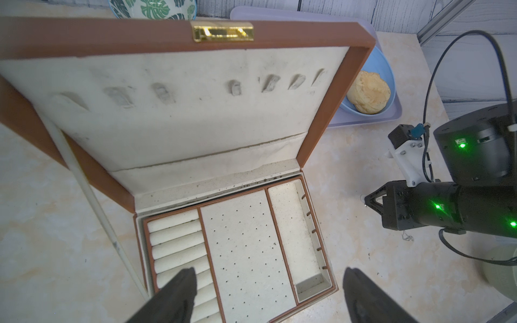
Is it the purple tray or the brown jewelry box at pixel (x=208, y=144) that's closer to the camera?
the brown jewelry box
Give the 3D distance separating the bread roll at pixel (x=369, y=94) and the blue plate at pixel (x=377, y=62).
12.4 cm
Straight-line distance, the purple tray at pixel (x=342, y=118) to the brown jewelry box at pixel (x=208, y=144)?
31.3 cm
